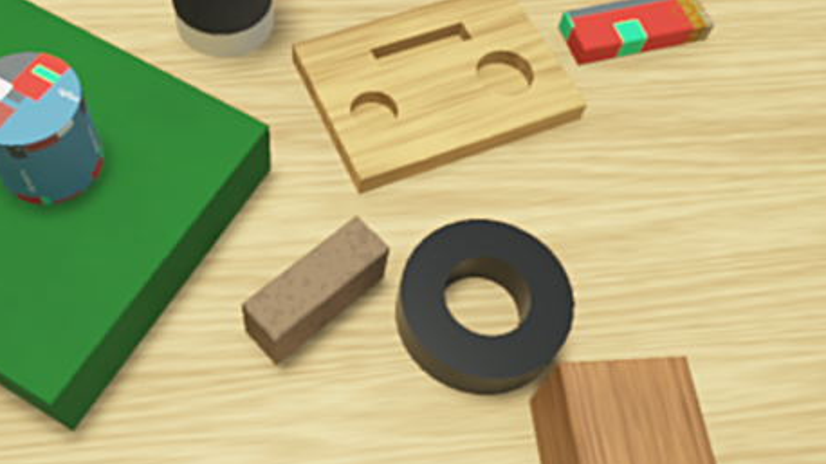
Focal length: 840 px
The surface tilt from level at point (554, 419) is 90 deg.
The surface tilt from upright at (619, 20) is 90 deg.
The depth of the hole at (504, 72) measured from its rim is 1 cm.
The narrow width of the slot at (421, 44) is 1 cm.
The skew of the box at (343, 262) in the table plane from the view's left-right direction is 45 deg.
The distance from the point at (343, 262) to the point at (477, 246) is 5 cm.
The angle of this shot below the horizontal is 60 deg.
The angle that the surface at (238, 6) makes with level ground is 90 deg.
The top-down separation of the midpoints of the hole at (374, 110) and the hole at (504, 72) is 6 cm.
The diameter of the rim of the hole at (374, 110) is 2 cm.
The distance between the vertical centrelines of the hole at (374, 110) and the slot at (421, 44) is 4 cm.
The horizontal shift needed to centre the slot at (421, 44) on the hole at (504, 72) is 4 cm.
